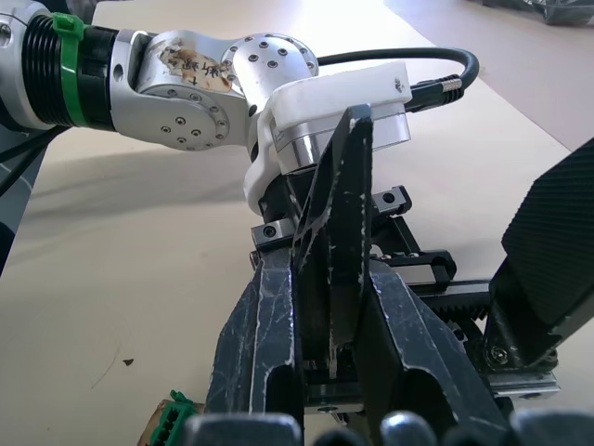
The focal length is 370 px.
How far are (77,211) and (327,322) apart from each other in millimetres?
223

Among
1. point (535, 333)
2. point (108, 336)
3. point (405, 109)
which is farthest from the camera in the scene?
point (108, 336)

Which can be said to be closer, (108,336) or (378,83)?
(378,83)

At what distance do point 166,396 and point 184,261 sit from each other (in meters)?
0.074

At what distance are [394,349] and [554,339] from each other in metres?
0.058

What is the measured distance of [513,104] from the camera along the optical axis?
0.313 m

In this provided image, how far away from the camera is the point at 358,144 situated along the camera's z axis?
0.064m

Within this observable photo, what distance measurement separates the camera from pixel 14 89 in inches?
7.25

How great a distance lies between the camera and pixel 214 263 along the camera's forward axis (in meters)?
0.206

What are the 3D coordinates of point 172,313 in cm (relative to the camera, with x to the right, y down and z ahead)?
(-6.4, 4.5, 18.5)

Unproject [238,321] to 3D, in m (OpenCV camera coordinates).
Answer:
(-0.011, 0.018, 0.066)

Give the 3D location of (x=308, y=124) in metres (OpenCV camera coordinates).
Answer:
(0.003, -0.031, 0.115)

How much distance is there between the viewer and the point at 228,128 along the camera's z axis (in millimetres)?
215

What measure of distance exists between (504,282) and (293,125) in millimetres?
80

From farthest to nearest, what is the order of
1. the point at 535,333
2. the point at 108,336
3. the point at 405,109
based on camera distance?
1. the point at 108,336
2. the point at 405,109
3. the point at 535,333

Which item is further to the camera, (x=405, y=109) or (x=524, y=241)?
(x=405, y=109)

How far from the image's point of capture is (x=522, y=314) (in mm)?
101

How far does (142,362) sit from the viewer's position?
0.168 metres

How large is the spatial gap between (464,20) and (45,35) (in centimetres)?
44.8

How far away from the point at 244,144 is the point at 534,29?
0.401 metres

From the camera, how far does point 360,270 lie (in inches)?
2.76

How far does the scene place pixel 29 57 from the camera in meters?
0.180
